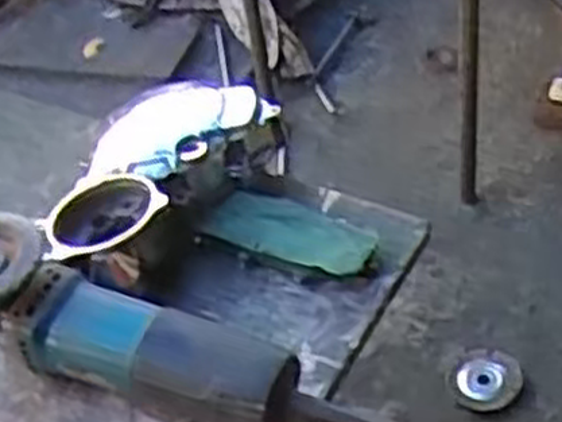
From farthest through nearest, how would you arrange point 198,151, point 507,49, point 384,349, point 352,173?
point 507,49 > point 352,173 > point 384,349 > point 198,151

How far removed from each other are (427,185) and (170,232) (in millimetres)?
747

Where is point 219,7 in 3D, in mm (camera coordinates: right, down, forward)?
(-114, -376, 1890)

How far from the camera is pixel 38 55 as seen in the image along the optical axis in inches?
74.83

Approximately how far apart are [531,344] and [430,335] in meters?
0.126

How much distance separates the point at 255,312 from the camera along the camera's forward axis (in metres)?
0.798

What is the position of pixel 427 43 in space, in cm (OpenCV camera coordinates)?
(26.6, -30.3, 183.0)

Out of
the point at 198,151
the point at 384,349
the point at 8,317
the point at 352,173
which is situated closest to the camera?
the point at 8,317

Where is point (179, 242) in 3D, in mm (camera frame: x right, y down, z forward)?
(-81, 25, 829)

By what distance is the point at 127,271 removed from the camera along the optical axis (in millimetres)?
789

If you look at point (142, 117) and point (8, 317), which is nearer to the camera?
point (8, 317)

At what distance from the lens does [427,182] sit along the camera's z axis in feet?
4.944

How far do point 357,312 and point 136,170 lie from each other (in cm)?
22.1

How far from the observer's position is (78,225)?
0.855 metres

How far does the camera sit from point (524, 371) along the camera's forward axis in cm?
122.5

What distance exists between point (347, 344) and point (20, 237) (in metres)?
0.249

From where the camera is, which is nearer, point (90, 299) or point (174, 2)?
point (90, 299)

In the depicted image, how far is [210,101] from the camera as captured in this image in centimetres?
90.8

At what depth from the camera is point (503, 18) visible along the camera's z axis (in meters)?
1.858

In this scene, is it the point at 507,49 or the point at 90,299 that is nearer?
the point at 90,299

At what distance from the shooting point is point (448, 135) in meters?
1.568

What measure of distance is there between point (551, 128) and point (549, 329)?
442 mm

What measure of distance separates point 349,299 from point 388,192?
0.753 meters
